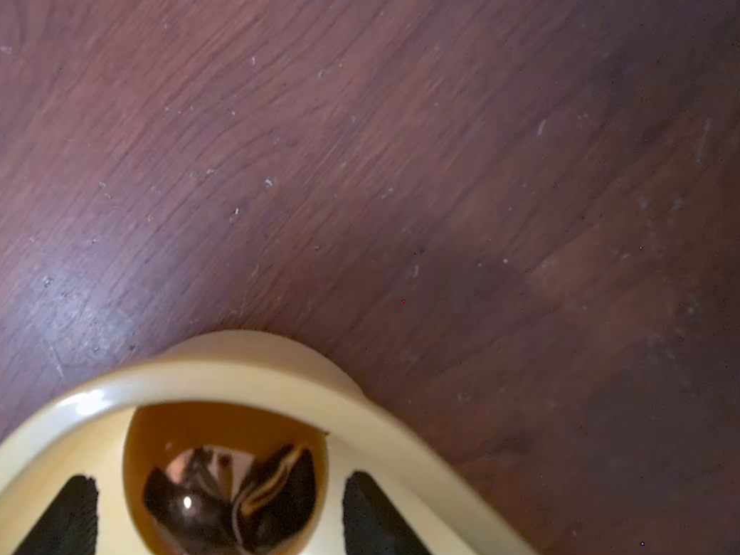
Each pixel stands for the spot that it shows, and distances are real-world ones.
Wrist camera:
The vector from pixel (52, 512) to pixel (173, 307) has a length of 0.070 m.
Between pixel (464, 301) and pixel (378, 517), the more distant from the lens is pixel (464, 301).
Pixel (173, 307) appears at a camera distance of 0.128 m.
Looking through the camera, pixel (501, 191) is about 0.139 m away.
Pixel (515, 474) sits 0.151 m from the camera.
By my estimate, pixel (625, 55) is 0.139 m from the camera.
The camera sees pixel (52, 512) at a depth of 0.063 m.
